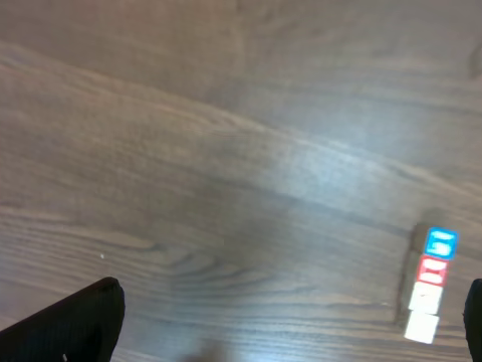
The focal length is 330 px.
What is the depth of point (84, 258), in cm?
35.4
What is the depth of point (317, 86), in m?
0.370
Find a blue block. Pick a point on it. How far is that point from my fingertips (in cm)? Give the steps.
Where the fingertips would meet: at (286, 297), depth ≈ 9.5 cm
Blue block: at (441, 246), depth ≈ 34.7 cm
Ahead = object depth − fingertip depth = 34.7 − 9.5 = 25.2 cm
Right of the fingertips ≈ 16.3 cm
Down from the fingertips ≈ 3.6 cm
Total distance = √(ahead² + right² + down²) = √(25.2² + 16.3² + 3.6²) = 30.2 cm
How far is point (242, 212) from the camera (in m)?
0.365
